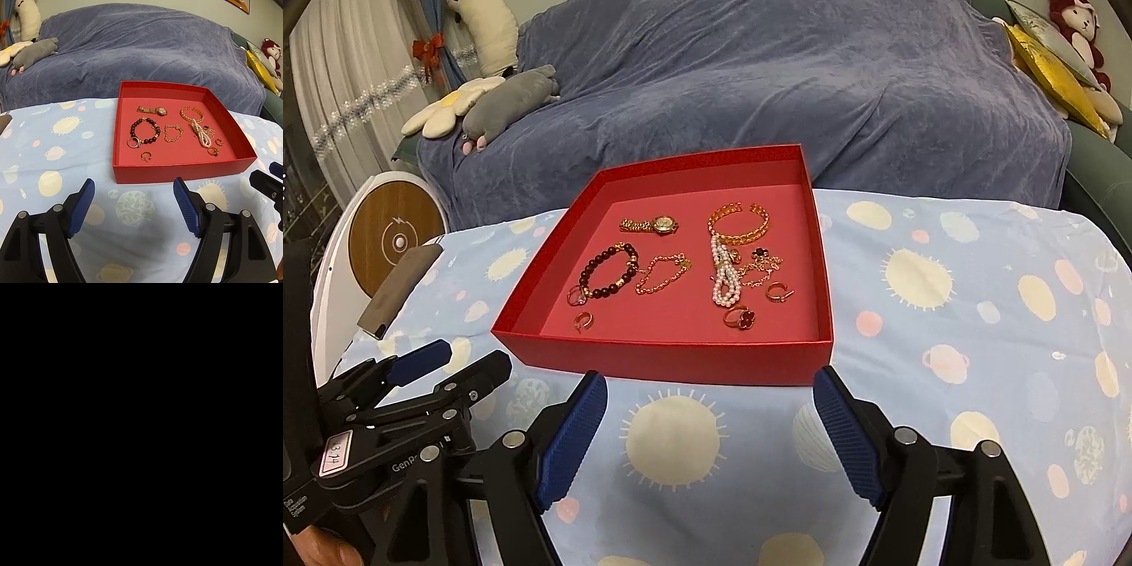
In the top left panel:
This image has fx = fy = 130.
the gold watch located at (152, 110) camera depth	12.0 inches
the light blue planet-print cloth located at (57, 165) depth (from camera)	7.5 inches
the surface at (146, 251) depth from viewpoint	4.9 inches
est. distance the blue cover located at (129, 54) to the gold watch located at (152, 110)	23.0 inches
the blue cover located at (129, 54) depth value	26.7 inches
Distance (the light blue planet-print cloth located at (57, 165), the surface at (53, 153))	1.2 inches
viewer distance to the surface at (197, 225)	2.4 inches
